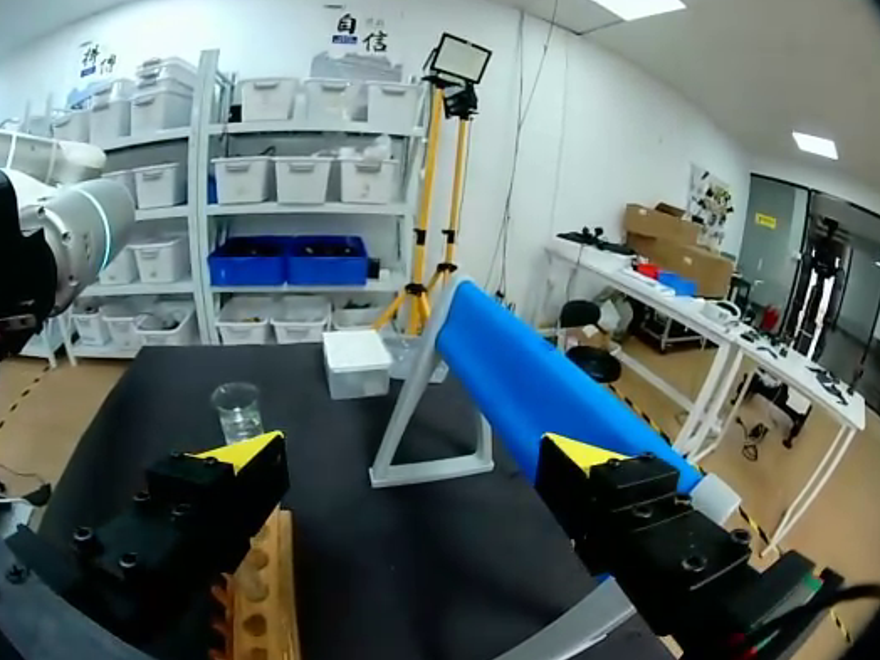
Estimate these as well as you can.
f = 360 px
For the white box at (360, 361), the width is 10.7 cm.
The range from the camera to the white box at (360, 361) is 56.9 cm.
